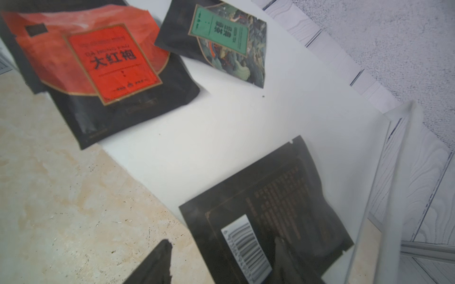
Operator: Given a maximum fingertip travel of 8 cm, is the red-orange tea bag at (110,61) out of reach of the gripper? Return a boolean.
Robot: True
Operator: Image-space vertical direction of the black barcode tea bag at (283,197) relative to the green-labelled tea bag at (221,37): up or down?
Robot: down
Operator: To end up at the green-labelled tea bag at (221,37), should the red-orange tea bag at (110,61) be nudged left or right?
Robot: right
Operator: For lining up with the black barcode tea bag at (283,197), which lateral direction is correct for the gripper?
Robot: right
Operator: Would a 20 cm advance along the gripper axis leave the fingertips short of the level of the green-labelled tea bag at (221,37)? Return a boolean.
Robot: False
